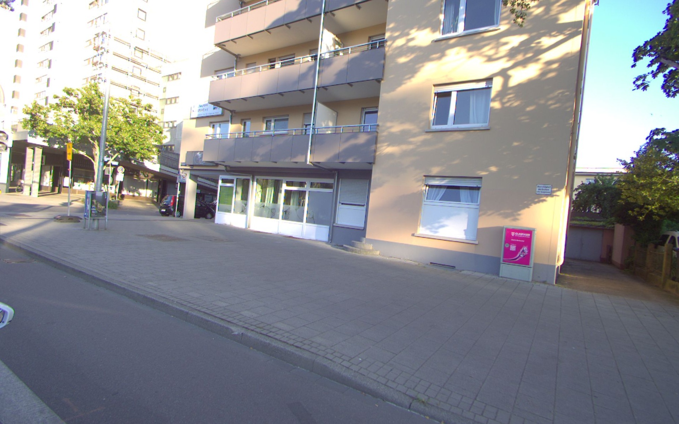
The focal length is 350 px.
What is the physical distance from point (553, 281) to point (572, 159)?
3167 mm

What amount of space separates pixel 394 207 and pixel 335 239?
3698mm

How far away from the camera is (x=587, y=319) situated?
5.97m

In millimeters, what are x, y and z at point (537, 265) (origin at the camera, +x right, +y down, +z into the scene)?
(5135, 1097, 9133)

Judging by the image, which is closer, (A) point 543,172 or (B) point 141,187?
(A) point 543,172

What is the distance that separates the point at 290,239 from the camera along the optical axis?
14481mm

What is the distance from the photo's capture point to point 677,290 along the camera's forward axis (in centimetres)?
971

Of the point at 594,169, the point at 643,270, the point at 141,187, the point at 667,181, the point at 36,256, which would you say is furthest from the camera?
the point at 594,169

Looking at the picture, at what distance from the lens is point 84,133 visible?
87.3 ft

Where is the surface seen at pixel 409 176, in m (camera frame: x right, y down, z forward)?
(2.20, -1.39, 11.21)

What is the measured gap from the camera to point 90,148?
32.3m

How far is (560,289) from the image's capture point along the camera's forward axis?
837 centimetres

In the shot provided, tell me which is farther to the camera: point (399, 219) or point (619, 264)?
point (619, 264)

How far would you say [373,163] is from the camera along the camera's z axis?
11.9 m

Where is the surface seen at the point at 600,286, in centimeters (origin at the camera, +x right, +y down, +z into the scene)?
(755, 180, 1014)

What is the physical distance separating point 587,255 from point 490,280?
21060mm

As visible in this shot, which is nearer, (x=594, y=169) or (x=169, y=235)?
(x=169, y=235)

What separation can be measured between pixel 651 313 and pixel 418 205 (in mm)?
5977

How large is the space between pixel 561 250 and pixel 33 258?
12.3m

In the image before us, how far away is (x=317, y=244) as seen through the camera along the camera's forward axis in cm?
1336

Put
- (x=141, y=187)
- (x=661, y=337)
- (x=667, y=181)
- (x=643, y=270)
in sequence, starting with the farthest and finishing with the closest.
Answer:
(x=141, y=187) → (x=643, y=270) → (x=667, y=181) → (x=661, y=337)

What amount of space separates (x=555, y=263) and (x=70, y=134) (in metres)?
33.7

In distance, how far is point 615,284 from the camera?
10.7 m
